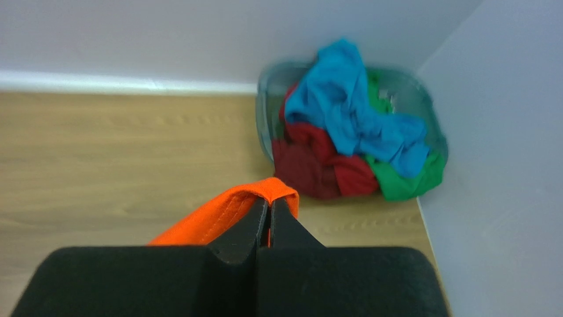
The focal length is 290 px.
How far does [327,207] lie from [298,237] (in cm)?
47.0

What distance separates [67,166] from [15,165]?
0.07 metres

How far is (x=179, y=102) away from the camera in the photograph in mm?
570

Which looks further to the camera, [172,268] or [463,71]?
[463,71]

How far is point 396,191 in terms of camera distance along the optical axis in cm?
46.2

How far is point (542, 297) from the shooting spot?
39.2 centimetres

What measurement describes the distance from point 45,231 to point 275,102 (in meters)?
0.42

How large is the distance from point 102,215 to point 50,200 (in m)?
0.08

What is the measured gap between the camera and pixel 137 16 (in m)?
0.45

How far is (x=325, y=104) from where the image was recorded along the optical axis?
1.517 feet

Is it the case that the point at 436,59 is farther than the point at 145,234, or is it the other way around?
the point at 436,59

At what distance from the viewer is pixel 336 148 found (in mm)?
462

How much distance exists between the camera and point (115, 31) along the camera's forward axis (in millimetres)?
466

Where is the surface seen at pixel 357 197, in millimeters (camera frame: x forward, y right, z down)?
(565, 149, 75)

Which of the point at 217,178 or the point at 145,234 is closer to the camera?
the point at 145,234

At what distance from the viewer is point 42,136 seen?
489 millimetres

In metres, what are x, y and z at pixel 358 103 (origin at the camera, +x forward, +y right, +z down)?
(0.483, 0.129, -0.095)

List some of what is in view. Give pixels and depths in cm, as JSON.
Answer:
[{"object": "turquoise t-shirt", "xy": [343, 99], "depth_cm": 46.8}, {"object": "basket", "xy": [263, 99], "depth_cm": 51.5}]
